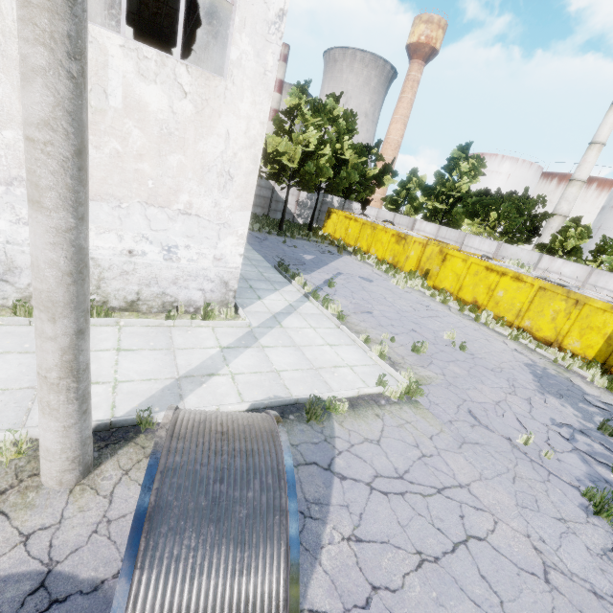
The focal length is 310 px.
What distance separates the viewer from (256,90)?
6.62m

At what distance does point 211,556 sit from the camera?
161 cm

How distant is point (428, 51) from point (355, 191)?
55.6 m

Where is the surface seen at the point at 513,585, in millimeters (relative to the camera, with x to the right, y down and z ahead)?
(2553, 3437, 3773)

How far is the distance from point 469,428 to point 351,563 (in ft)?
14.0

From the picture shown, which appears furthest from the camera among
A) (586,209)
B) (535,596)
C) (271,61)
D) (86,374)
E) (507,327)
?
(586,209)

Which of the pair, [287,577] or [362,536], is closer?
[287,577]

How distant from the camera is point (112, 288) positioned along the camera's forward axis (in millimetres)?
7051

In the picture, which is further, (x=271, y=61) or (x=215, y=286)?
(x=215, y=286)

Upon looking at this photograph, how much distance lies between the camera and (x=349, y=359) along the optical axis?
26.4 ft

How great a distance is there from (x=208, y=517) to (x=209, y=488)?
0.47 feet

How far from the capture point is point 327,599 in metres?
3.17

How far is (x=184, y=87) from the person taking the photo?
6070 millimetres

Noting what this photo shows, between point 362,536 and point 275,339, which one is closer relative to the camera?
point 362,536

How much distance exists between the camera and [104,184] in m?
6.17

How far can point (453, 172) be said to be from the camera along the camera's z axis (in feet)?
95.3

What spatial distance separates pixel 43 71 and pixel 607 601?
7.97 m

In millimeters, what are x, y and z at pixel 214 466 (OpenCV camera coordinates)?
(-584, 1013, 1936)

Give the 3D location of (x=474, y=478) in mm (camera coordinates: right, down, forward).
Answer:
(2888, 2954, 5266)

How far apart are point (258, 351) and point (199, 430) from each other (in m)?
5.09

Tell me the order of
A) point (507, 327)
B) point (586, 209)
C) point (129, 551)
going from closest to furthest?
point (129, 551), point (507, 327), point (586, 209)

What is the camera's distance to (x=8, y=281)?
6.15 meters

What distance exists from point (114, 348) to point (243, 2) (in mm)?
7168
